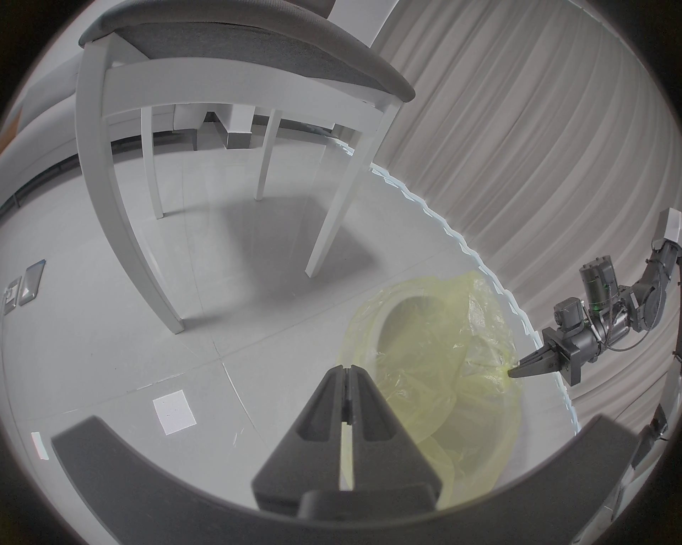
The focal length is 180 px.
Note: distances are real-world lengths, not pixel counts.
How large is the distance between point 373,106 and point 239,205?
20.52 inches

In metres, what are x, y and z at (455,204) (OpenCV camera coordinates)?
(0.842, -0.516, 1.187)

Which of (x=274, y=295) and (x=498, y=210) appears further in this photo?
(x=498, y=210)

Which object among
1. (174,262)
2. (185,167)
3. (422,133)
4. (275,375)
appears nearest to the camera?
(275,375)

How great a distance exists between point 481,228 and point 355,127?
1.306m

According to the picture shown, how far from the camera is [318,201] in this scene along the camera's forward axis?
0.745m

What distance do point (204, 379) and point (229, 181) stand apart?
0.684 m

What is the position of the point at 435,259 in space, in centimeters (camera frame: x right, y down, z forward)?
(46.5, -7.3, 85.3)

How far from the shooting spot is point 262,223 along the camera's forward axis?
1.759 feet

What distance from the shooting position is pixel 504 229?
0.960 meters

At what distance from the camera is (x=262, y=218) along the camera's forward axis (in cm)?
54.8

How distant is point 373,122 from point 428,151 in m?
1.378

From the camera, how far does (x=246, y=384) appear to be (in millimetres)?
274

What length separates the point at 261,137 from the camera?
3.494 feet

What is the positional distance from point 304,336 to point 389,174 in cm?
156.1

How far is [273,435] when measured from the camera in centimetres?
23.5

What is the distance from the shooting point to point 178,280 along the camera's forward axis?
324 mm

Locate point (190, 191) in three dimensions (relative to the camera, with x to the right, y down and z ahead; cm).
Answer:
(-52.9, -28.7, 49.5)

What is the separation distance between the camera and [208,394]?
0.234 metres

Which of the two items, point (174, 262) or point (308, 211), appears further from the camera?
point (308, 211)

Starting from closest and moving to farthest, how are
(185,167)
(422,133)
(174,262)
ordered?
(174,262), (185,167), (422,133)

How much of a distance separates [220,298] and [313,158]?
43.64 inches

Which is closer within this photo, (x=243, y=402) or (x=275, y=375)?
(x=243, y=402)
